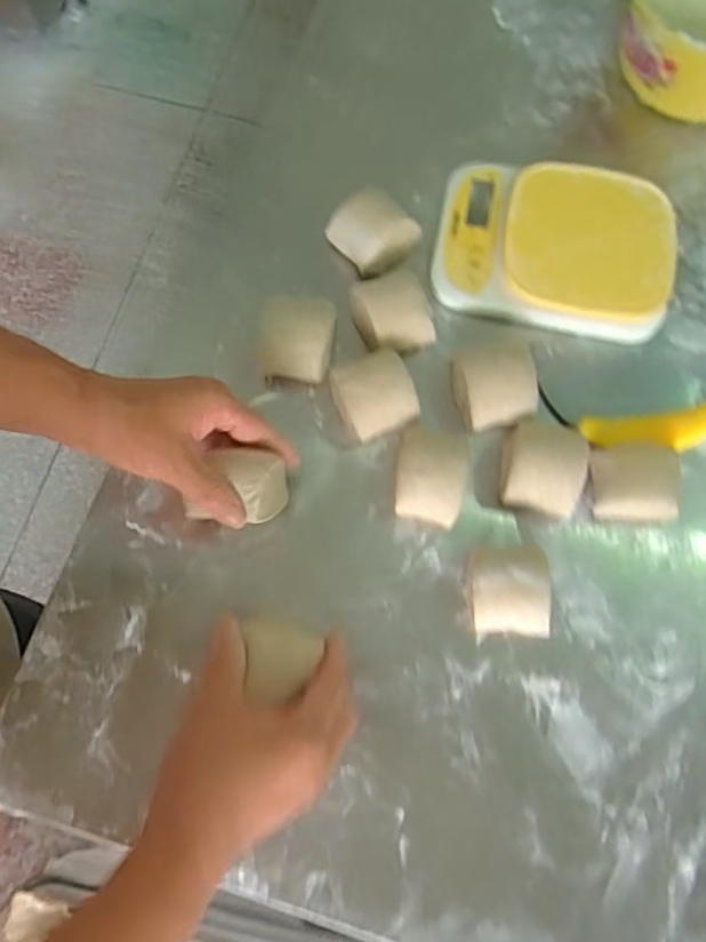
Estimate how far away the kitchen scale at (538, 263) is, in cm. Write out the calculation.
Endpoints: (432, 254), (677, 254)
Actual size ≈ 21.0 cm
Size in the image = 677 − 432 = 245 px
Focal length ≈ 650 px
Depth = focal length × actual size ÷ size in the image = 650 × 21.0 ÷ 245 = 55.7 cm
